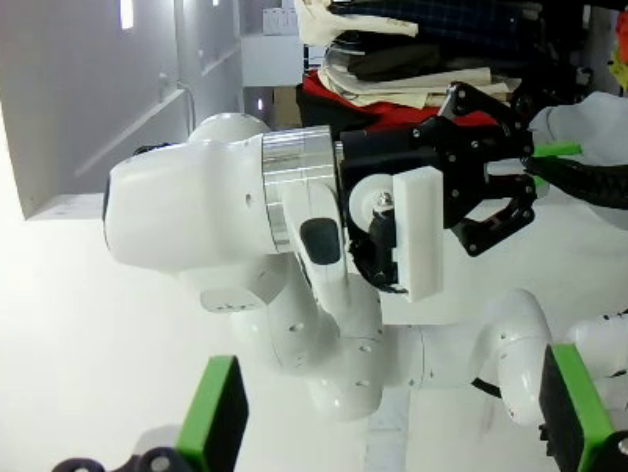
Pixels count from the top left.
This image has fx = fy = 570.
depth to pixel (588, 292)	1.71 m.
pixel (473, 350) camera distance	0.89 m.
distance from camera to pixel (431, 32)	1.68 m.
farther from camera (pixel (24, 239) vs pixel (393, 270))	Pixel (24, 239).
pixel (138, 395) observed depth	2.22 m.
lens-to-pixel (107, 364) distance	2.17 m.
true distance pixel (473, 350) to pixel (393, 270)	0.61 m.
